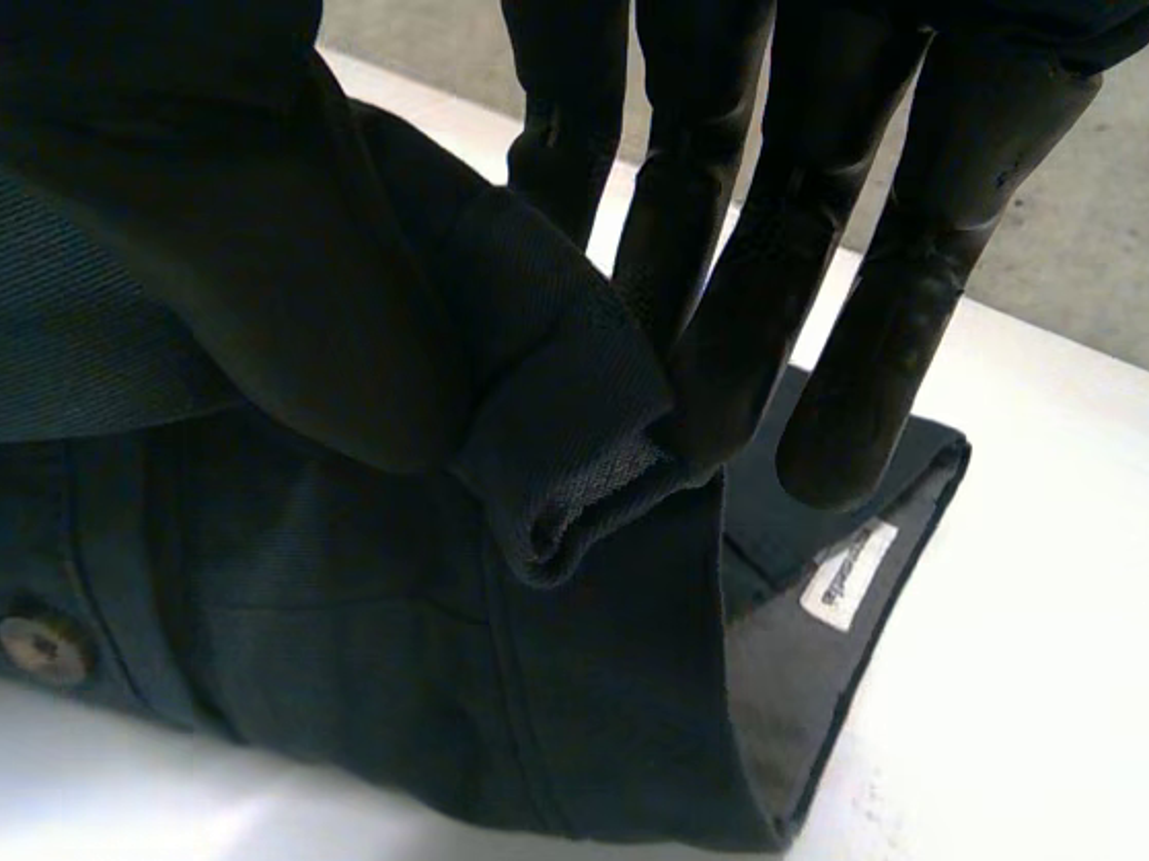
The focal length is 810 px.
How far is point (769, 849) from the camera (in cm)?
17.4
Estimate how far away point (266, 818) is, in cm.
15.8
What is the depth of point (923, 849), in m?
0.19
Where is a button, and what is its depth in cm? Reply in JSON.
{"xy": [46, 646], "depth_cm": 15.7}
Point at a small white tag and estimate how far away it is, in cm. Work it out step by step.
Position in the image: (837, 590)
Edges: (826, 558), (870, 580)
Apparent size = √((870 - 826)² + (580 - 558)²) = 49 px
Physical size ≈ 1.6 cm
Depth = focal length · physical size / apparent size = 810 · 1.6 / 49 = 26.4 cm
